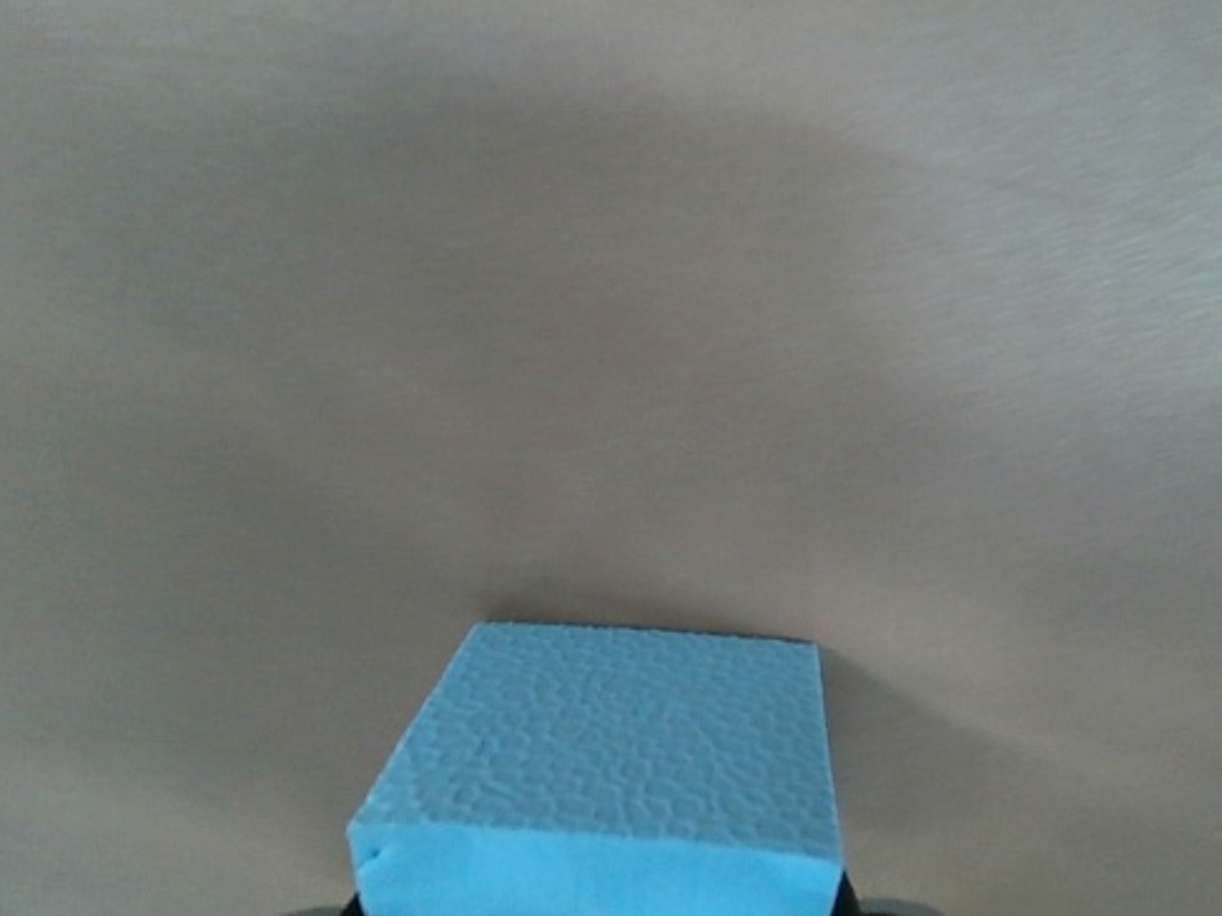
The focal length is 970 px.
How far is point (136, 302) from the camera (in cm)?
15.7
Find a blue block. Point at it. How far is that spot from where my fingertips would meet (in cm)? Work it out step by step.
Where the fingertips would meet: pixel (617, 846), depth ≈ 16.4 cm
Blue block: pixel (600, 846), depth ≈ 11.0 cm
Forward = object depth - fingertip depth = 11.0 - 16.4 = -5.4 cm
Right of the fingertips ≈ 0.2 cm
Down from the fingertips ≈ -2.0 cm
Straight-line distance = √(forward² + right² + down²) = √((-5.4)² + 0.2² + (-2.0)²) = 5.8 cm
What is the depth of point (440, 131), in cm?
14.6
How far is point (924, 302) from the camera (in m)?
0.148
